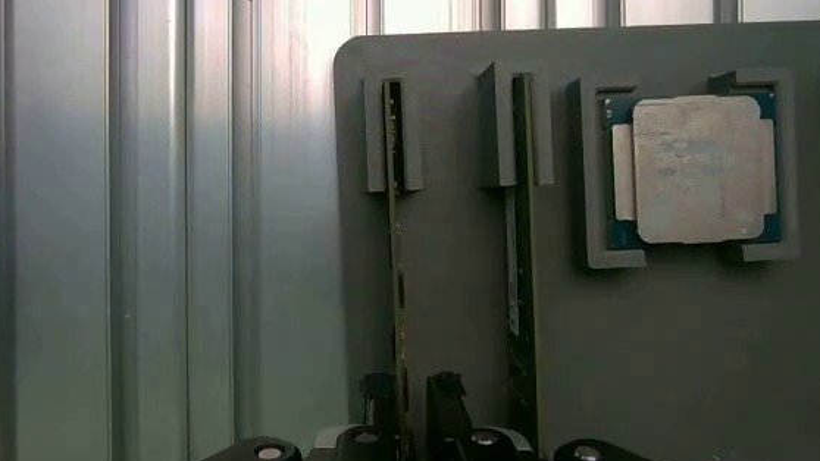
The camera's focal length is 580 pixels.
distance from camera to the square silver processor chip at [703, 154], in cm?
16.8 cm
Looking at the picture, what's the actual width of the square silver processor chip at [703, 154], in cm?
4.1 cm
